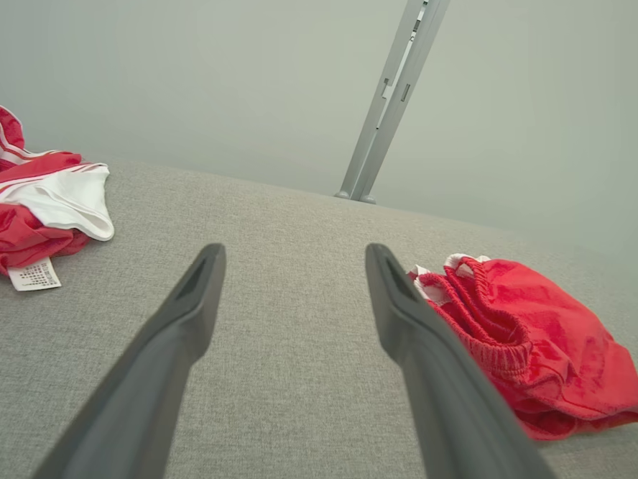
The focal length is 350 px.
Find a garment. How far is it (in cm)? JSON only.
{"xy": [554, 362], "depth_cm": 21.0}
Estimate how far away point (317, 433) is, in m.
0.200
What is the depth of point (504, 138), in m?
0.794
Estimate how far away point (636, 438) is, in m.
0.252
